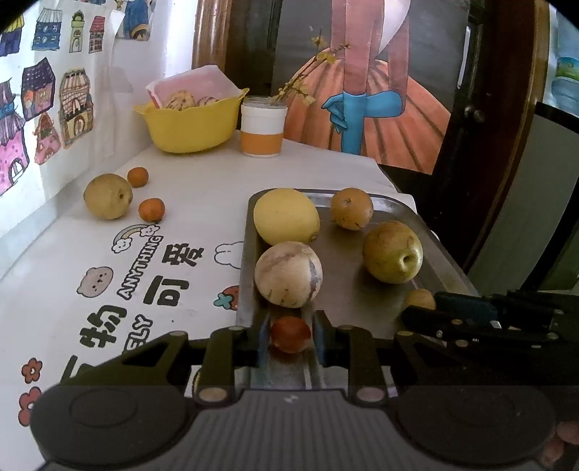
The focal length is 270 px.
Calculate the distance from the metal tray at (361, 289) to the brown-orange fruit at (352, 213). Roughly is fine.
9 cm
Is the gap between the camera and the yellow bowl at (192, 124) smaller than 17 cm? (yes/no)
No
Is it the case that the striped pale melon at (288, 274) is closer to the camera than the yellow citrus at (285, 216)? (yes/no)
Yes
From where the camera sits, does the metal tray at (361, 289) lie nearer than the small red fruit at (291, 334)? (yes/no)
No
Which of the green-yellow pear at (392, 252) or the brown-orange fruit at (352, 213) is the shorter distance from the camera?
The green-yellow pear
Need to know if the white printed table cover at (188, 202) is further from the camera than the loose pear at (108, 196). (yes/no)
Yes
